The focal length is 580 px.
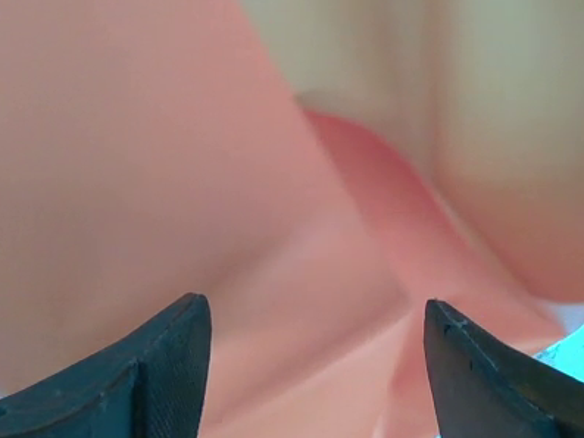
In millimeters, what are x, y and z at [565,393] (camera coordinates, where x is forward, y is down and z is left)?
(82, 25, -40)

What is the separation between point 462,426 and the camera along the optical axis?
10.6 centimetres

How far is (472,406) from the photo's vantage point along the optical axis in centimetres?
9.9

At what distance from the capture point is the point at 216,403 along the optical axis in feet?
0.67

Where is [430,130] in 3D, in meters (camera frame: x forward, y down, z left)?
(0.240, -0.037, -0.058)

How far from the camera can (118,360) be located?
99mm

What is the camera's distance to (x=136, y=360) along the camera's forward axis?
0.10 metres

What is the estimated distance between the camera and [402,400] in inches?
9.97

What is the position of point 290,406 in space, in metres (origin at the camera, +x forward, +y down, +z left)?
(0.225, 0.074, 0.000)

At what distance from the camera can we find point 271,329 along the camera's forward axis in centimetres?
21.2

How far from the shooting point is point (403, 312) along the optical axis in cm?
24.6

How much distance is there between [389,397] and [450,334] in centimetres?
14.8

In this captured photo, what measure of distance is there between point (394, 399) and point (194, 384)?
0.478 ft

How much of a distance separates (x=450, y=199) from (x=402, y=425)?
102mm

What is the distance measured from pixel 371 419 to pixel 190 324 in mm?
147

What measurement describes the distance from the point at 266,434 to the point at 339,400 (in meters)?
0.03

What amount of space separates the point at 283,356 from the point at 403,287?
0.06 meters

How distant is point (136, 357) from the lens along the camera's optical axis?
0.10 meters
